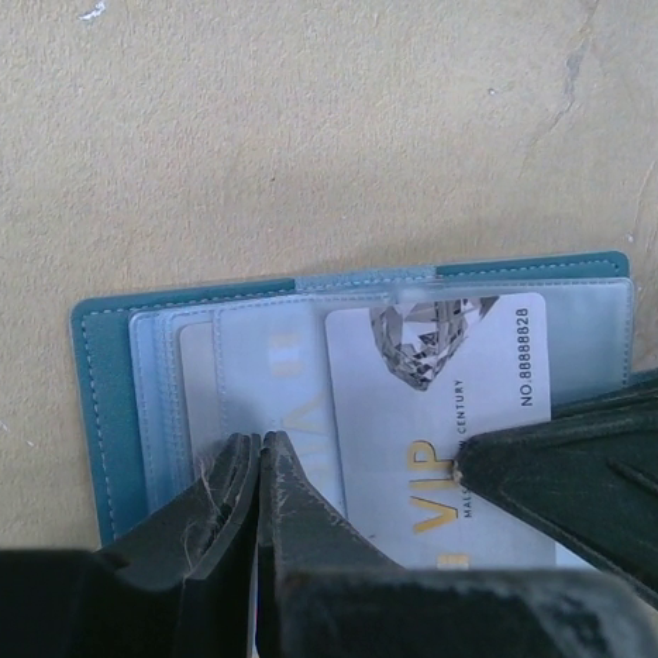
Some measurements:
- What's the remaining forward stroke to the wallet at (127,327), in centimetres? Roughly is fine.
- Close to 2 cm.
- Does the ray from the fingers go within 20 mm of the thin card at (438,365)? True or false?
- False.
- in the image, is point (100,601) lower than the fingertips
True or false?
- True.
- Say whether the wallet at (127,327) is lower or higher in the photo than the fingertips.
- In the photo, the wallet at (127,327) appears higher than the fingertips.
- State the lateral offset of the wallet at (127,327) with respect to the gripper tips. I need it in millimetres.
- 33 mm left, more or less.
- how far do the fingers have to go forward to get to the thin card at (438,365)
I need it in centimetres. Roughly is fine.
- Around 2 cm forward.
